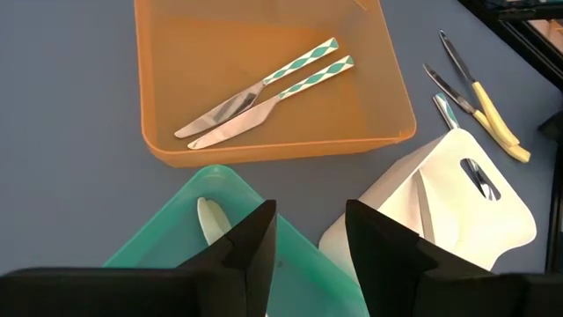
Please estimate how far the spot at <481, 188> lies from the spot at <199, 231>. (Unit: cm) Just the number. 31.1
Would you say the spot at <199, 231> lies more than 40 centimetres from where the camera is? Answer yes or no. No.
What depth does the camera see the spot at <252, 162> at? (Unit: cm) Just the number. 28.9
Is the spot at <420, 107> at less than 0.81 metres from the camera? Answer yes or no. Yes.
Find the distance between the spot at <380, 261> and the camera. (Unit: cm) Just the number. 7.6
